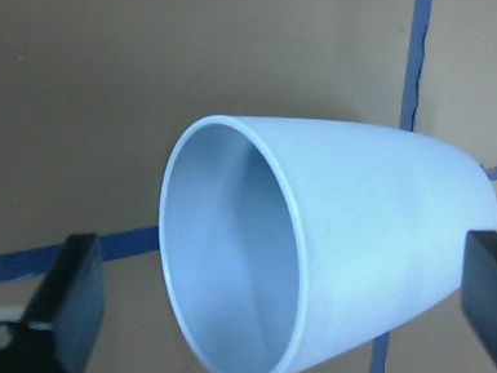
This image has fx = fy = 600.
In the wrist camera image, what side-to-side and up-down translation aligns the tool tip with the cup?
Right by 0.3 in, up by 0.3 in.
